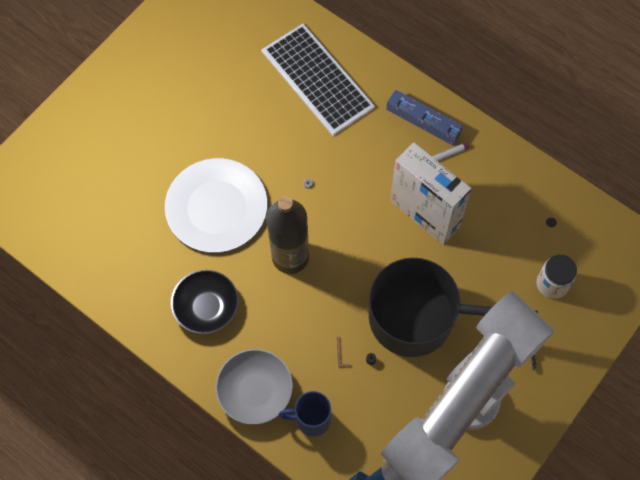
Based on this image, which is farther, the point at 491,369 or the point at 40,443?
the point at 40,443

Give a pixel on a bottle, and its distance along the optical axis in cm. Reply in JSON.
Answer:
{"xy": [288, 235], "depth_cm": 226.0}

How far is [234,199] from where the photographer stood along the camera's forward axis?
2.545 meters

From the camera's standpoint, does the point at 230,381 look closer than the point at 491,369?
No

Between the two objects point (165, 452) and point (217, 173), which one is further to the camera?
point (165, 452)

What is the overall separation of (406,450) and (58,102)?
4.387 feet

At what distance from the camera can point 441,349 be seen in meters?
2.407

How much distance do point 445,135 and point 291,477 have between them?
2.920 ft

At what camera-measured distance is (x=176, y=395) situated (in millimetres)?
3240

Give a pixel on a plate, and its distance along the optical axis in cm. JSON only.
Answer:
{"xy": [216, 205], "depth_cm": 254.0}

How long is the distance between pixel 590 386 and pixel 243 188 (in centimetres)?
92.3

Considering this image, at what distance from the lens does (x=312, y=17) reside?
2.738 m

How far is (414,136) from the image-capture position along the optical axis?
260.8cm

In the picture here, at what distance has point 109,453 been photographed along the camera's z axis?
3176 mm

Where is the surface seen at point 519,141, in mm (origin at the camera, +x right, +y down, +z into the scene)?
(487, -240, 2600)

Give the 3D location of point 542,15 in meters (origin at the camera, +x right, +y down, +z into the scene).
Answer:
(0.779, -0.786, 3.732)

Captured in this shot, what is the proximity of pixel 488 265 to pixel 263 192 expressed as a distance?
0.557 m

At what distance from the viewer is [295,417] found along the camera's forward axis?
2.323m

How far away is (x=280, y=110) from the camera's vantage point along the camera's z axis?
2638 millimetres
